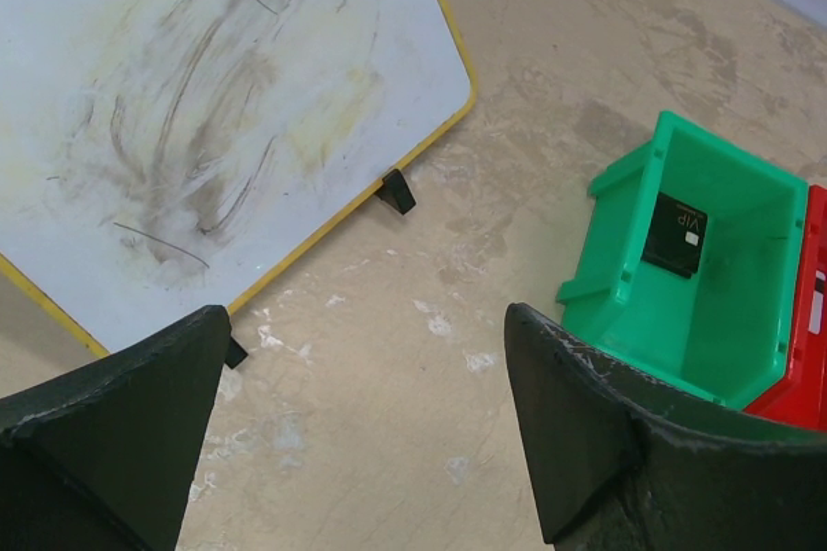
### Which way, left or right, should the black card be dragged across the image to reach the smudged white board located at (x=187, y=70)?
left

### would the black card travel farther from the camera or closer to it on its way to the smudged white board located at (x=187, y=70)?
closer

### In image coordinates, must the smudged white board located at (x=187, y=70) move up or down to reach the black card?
down

